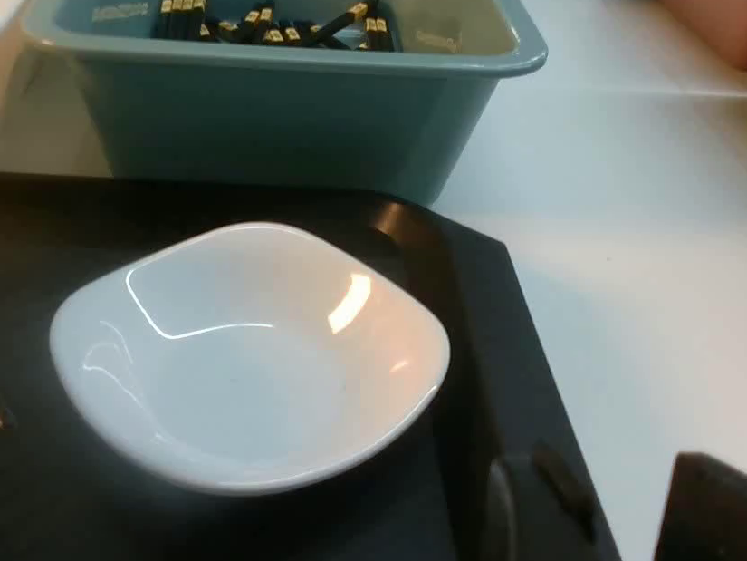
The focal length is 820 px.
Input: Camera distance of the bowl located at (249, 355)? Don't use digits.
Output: Thirty-two centimetres
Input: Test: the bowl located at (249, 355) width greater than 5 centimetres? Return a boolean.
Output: True
